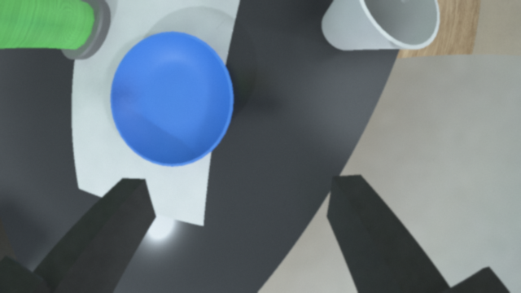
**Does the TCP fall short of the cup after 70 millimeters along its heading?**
Yes.

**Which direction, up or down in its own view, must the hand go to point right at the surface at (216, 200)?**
down

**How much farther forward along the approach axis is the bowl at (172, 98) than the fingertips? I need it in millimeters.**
157

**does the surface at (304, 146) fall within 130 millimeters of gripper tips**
No.

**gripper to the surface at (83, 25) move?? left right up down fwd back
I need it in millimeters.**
194 to the left, 127 up, 127 forward

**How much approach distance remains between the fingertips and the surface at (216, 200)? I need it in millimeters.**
157

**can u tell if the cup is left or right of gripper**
right

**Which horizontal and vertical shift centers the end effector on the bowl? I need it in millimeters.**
88 to the left, 24 up

